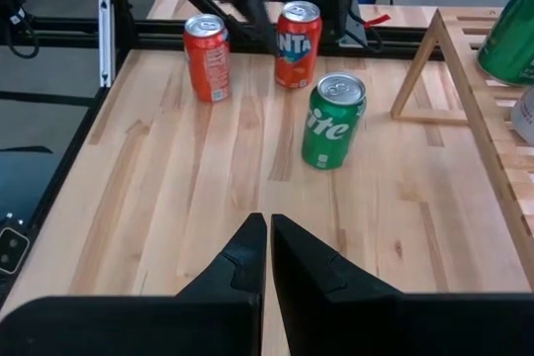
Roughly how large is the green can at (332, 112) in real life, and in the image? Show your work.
True size ≈ 12.4 cm
Edge pixels: (312, 165), (348, 74)
Size in the image = √((348 - 312)² + (165 - 74)²) = 98 px
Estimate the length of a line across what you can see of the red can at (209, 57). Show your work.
True size ≈ 6.0 cm
Edge pixels: (186, 58), (228, 57)
Size in the image = √((228 - 186)² + (58 - 57)²) = 42 px
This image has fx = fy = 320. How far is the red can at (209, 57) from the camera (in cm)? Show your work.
Distance from the camera = focal length · true size / size in the image = 320 · 6.0 / 42 = 45.7 cm
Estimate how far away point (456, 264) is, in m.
0.367
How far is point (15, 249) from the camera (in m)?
0.367
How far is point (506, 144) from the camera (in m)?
0.253
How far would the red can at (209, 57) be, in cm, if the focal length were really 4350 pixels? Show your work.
Distance from the camera = focal length · true size / size in the image = 4350 · 6.0 / 42 = 621.4 cm
